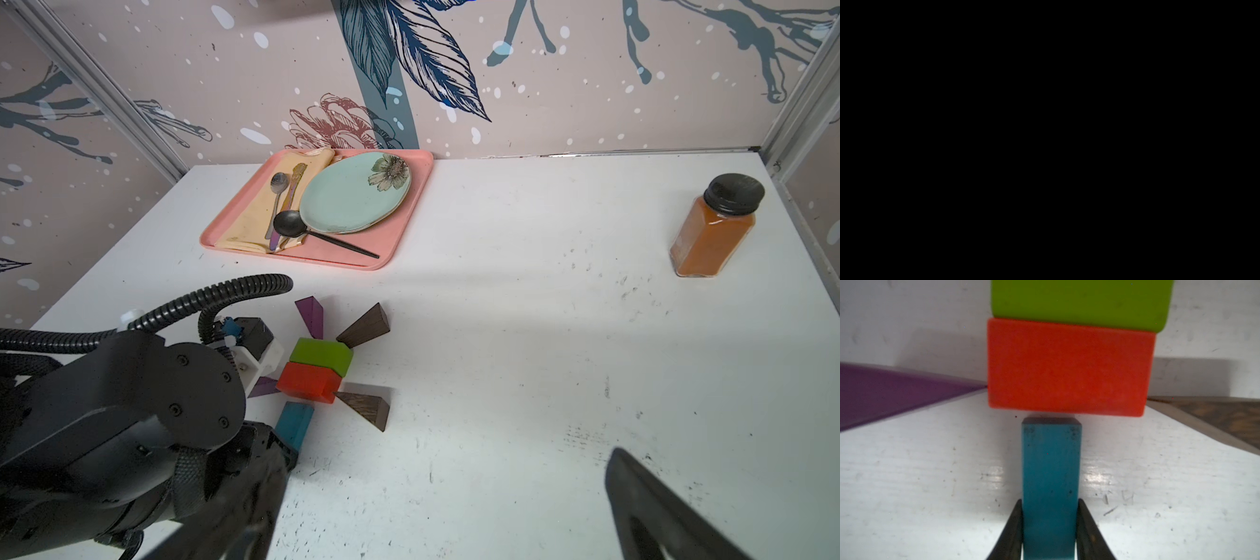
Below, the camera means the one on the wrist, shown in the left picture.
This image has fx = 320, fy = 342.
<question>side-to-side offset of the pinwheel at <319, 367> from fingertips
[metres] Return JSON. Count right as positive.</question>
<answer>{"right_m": -0.145}</answer>
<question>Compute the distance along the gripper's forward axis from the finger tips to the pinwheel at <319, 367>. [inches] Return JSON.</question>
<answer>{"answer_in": 8.6}</answer>
